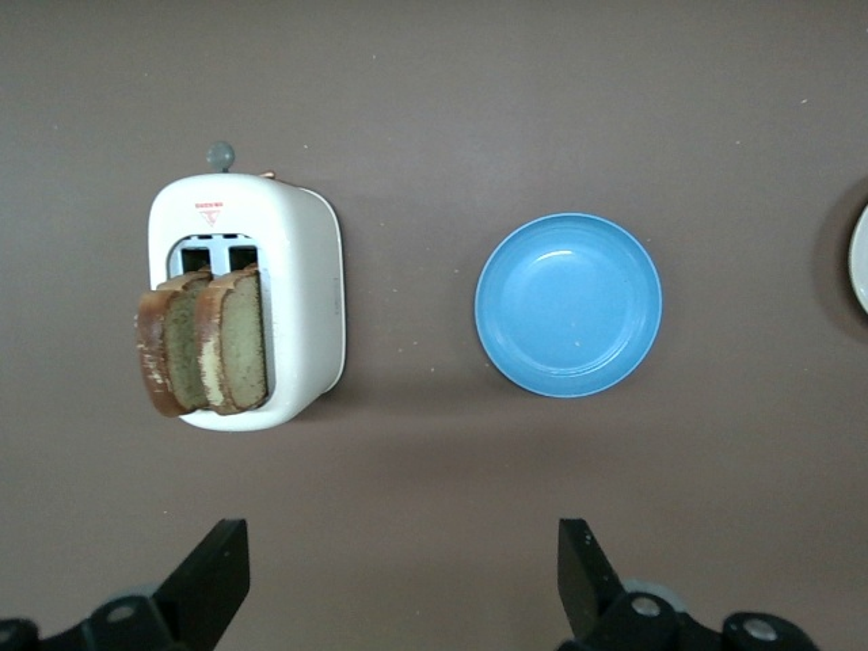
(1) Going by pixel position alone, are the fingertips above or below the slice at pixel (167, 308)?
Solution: The fingertips appear below the slice at pixel (167, 308) in the image.
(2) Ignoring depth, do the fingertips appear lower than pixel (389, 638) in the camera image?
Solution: Nope.
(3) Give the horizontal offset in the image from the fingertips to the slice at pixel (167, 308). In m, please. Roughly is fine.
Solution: Probably 0.19 m to the left.
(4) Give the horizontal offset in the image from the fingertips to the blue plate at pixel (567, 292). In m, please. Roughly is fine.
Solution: Probably 0.15 m to the right.
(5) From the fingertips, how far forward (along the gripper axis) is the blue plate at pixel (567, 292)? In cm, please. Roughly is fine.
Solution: Something like 42 cm.
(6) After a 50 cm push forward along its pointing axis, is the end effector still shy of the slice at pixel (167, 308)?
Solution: Nope
